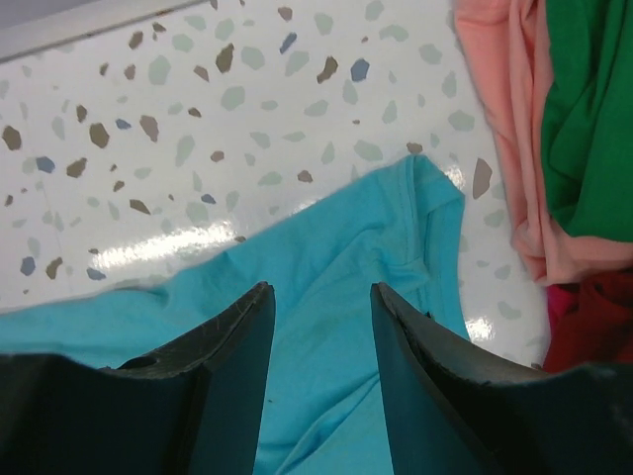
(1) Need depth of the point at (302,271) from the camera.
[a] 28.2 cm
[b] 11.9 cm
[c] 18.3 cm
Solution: [a] 28.2 cm
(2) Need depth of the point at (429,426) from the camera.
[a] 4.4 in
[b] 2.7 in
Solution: [b] 2.7 in
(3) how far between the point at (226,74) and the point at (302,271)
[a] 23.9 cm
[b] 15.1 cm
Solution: [b] 15.1 cm
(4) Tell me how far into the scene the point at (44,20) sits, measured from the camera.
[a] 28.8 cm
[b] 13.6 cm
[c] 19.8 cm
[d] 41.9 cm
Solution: [a] 28.8 cm
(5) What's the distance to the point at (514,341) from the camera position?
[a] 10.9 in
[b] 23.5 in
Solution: [a] 10.9 in
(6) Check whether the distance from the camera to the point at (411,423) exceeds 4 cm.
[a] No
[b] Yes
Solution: [b] Yes
